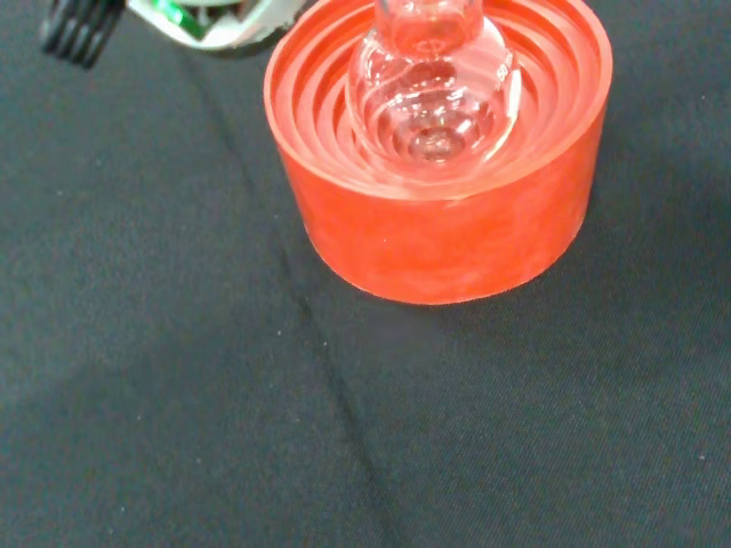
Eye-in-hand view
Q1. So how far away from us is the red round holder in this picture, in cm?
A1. 17.9 cm

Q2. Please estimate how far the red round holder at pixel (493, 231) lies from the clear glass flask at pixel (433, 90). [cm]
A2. 4.1 cm

